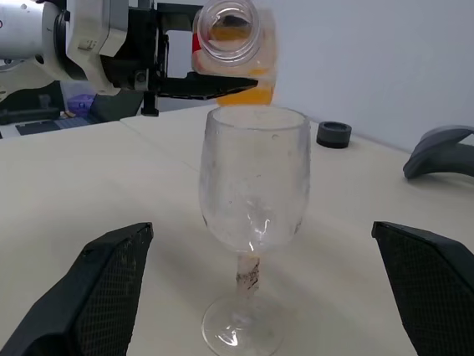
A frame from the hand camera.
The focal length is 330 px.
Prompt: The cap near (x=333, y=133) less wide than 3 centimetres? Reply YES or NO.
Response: NO.

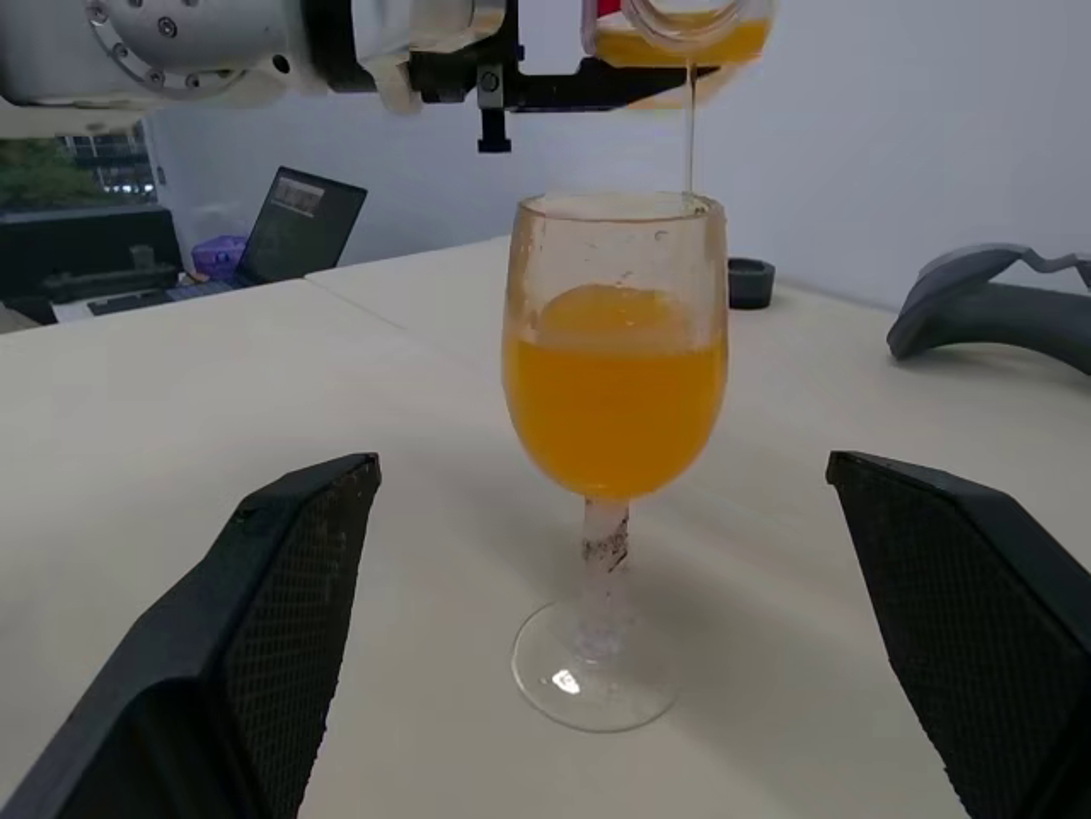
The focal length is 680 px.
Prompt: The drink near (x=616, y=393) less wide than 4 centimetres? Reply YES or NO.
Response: NO.

